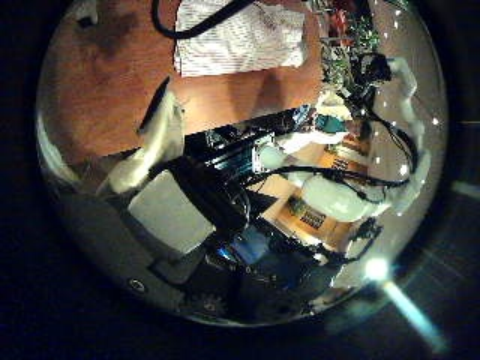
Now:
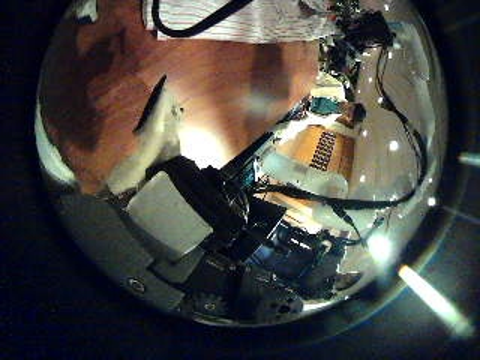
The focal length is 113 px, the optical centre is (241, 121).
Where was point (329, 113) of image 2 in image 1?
[335, 131]
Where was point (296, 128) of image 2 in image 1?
[300, 140]
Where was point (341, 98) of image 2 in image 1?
[347, 116]
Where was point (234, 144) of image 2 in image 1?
[234, 112]
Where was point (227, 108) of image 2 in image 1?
[232, 88]
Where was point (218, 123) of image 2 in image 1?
[226, 94]
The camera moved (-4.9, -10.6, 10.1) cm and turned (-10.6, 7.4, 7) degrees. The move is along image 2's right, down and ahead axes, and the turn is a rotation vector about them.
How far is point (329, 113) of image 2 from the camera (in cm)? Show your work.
Match in image 1: (335, 131)
Lens distortion: too large to triangulate
Depth by eye ≈ 96.6 cm
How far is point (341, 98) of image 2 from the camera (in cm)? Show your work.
Match in image 1: (347, 116)
Lens distortion: too large to triangulate
Depth by eye ≈ 84.9 cm
